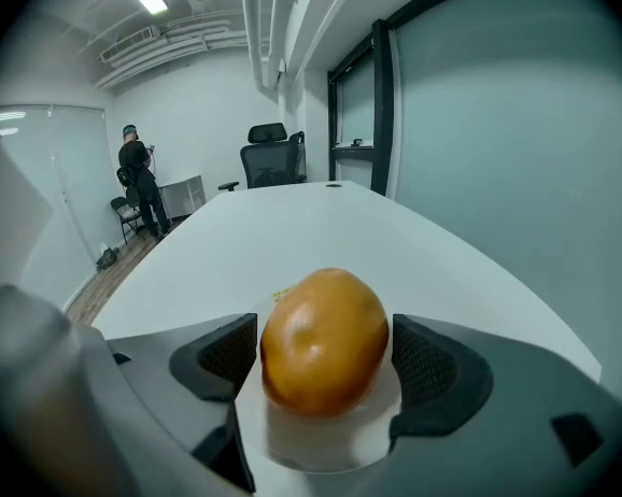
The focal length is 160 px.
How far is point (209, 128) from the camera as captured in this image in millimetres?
1996

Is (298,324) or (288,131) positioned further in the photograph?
(288,131)

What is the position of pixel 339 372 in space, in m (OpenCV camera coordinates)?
(0.014, 0.066, 0.074)

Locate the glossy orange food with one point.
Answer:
(324, 340)

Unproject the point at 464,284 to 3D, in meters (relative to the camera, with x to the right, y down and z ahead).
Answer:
(0.207, 0.054, 0.166)

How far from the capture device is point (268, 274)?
0.22 m

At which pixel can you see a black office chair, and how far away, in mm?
(272, 156), 1297 mm

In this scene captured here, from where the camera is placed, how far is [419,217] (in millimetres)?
346

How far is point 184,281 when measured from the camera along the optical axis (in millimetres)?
208

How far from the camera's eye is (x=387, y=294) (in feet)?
0.57

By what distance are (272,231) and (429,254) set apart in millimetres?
292

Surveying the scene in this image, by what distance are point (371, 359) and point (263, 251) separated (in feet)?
0.74

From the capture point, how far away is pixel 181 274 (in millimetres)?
219

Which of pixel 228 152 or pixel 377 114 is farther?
pixel 228 152

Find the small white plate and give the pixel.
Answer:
(325, 444)

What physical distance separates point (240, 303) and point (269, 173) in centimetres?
141.2

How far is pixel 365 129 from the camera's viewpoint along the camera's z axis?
1067mm

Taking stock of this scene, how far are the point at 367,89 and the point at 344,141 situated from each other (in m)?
0.60

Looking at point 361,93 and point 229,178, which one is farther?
point 229,178

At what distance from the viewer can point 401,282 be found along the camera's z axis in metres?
0.19
